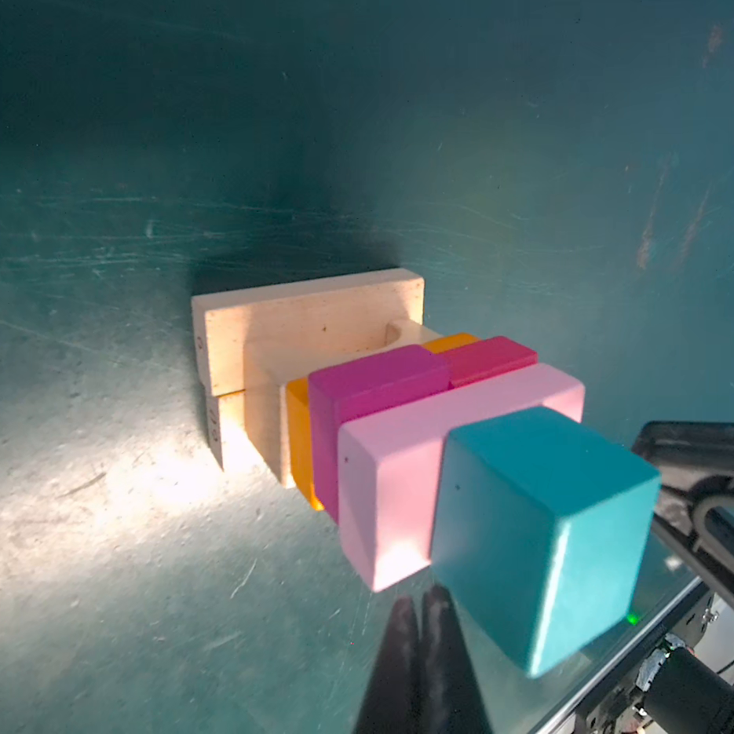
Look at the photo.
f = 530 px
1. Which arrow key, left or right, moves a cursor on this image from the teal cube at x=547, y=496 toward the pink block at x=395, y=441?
left
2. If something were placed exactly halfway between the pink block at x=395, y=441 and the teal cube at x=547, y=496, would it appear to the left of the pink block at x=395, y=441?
no
